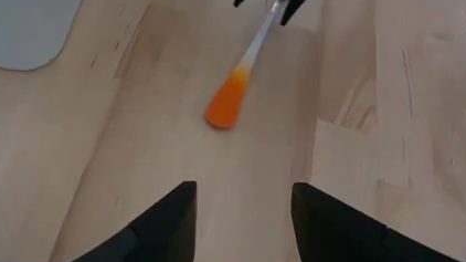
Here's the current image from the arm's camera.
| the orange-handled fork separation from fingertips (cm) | 13.9 |
